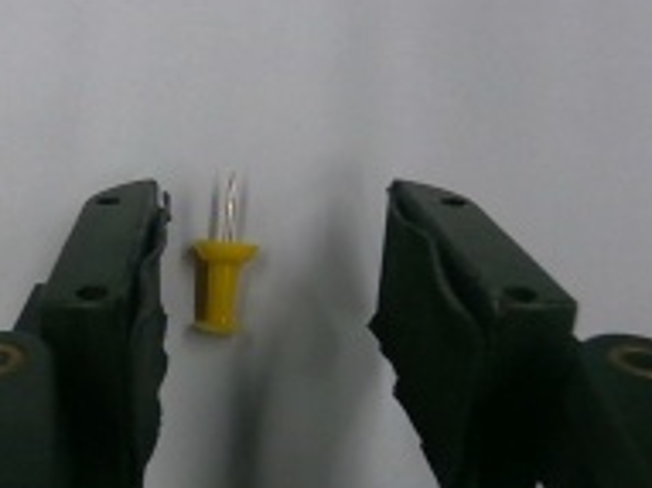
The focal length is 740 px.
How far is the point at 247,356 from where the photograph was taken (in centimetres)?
11.0

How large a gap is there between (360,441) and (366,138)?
47 mm

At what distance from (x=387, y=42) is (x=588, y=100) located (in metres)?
0.04

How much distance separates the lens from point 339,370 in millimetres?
114

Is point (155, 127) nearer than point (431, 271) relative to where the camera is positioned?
No

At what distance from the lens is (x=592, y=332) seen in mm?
126

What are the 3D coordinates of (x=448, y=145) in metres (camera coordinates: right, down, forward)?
(0.019, -0.016, 0.122)

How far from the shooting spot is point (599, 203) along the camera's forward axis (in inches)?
5.03

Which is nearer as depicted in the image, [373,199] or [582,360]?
[582,360]

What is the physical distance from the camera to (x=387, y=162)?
0.12 metres

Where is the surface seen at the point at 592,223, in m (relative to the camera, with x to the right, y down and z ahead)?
(0.042, -0.003, 0.127)

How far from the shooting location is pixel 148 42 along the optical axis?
110mm

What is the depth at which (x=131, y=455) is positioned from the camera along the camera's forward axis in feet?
0.25

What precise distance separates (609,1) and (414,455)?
0.08 meters

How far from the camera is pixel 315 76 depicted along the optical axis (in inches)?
4.60

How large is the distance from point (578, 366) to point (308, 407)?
0.160 feet

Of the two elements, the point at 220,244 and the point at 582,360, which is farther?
the point at 220,244

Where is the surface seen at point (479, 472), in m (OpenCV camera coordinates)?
(0.016, 0.024, 0.080)

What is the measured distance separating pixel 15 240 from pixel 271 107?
0.142ft

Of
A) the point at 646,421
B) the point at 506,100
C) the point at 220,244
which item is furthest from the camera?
the point at 506,100

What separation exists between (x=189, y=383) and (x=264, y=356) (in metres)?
0.01

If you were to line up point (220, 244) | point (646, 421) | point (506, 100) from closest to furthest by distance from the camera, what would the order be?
point (646, 421)
point (220, 244)
point (506, 100)

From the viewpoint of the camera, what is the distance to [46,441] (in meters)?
0.06
